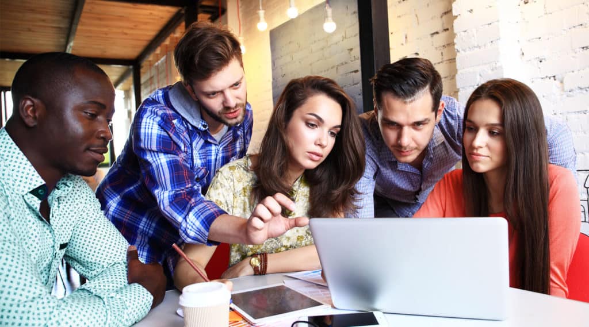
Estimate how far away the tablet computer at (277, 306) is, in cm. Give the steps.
Edges: (230, 300), (324, 305)
Real size: about 22.3 cm
Size in pixels = sqrt((324 - 230)^2 + (305 - 300)^2) = 94 px
Focal length: about 460 px
Distance from the camera = focal length * real size / size in pixels = 460 * 22.3 / 94 = 109.1 cm
